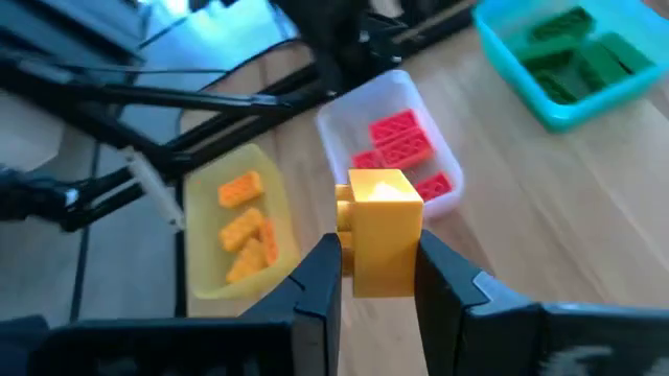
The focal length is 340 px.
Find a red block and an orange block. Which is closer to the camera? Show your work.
Red block: at (408, 150), depth ≈ 42.3 cm
Orange block: at (245, 226), depth ≈ 47.3 cm
Depths: 42.3 < 47.3
Answer: red block
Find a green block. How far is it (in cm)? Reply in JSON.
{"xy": [572, 24], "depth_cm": 40.1}
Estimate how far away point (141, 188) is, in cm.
61.1
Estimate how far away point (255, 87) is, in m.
0.618
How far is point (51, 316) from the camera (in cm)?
181.5
